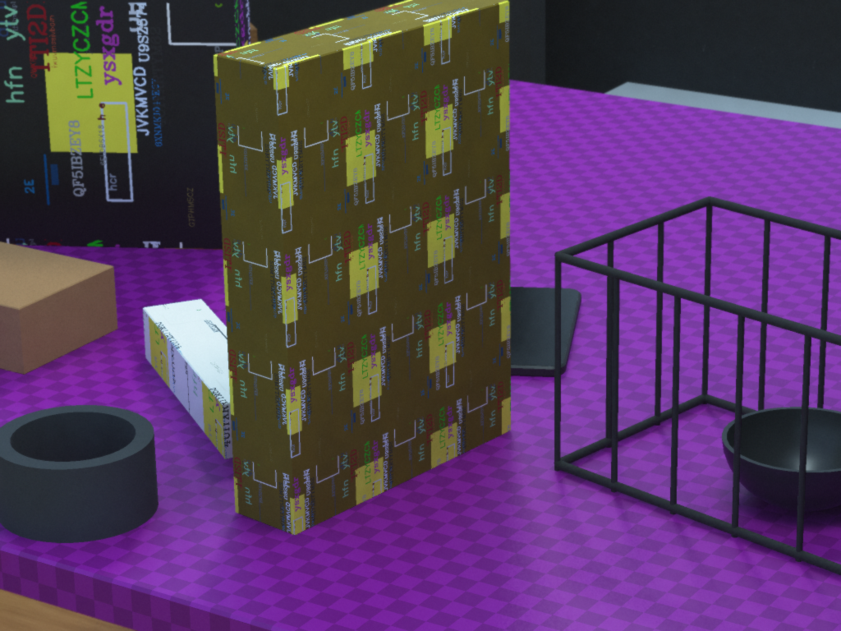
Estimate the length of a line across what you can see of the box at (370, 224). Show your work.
Actual size: about 29.4 cm
Opposite edges: (360, 14), (383, 491)
Size in pixels = sqrt((383 - 360)^2 + (491 - 14)^2) = 478 px
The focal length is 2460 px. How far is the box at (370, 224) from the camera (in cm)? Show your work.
Distance = focal length * actual size / size in pixels = 2460 * 29.4 / 478 = 151.3 cm
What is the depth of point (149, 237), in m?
1.963
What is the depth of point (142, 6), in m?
1.896
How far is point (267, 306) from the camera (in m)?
1.427
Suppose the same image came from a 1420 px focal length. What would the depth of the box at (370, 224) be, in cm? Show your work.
Distance = focal length * actual size / size in pixels = 1420 * 29.4 / 478 = 87.3 cm
